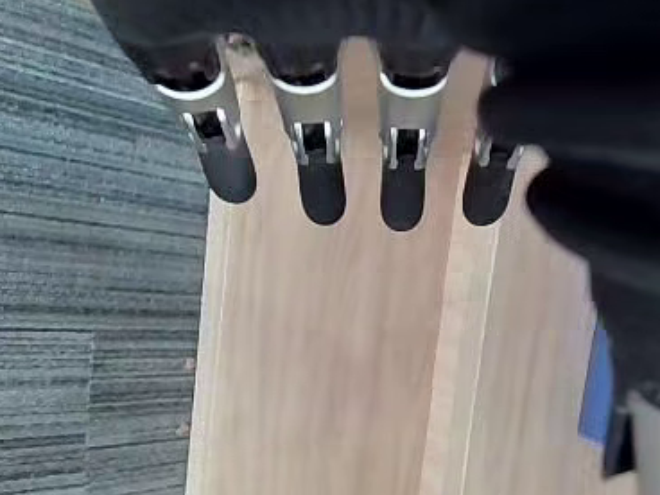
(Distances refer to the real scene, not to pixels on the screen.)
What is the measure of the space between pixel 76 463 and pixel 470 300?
522mm

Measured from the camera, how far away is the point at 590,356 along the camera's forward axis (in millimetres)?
376

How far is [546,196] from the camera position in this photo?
54 millimetres

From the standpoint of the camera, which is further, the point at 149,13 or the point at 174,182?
the point at 174,182

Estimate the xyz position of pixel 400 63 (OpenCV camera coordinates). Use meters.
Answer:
(0.015, -0.037, 0.116)

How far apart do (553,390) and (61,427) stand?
0.532m

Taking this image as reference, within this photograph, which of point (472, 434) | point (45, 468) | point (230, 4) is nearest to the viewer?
point (230, 4)

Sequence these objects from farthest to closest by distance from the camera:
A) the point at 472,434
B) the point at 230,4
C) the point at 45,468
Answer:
the point at 45,468, the point at 472,434, the point at 230,4

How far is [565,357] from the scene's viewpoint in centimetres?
36.0

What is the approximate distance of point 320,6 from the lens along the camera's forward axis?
2.53 inches

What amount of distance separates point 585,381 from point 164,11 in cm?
38.8

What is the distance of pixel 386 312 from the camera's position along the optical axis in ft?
2.498

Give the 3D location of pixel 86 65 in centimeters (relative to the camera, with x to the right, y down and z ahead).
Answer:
(-25.1, -18.7, 63.9)

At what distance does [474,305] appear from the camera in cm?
32.9

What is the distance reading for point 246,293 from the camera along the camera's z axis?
0.659m

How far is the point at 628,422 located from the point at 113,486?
70.9cm

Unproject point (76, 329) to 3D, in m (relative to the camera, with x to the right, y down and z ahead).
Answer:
(-0.276, 0.093, 0.630)

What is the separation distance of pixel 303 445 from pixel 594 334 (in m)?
0.439

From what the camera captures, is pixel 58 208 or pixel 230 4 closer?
pixel 230 4

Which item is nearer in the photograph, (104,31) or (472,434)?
(472,434)

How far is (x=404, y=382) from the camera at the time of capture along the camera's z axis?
2.564 ft

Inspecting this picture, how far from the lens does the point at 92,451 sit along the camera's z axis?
63.6 centimetres

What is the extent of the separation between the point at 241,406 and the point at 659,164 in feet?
2.169
